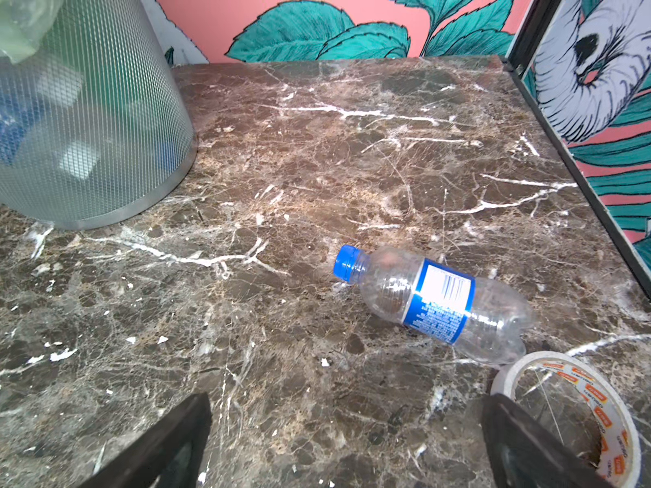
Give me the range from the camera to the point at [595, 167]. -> ~37.3 centimetres
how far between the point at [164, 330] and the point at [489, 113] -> ~49.0 centimetres
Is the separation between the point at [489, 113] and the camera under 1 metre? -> Yes
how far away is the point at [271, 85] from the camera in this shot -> ~45.7 centimetres
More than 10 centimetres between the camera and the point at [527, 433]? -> No
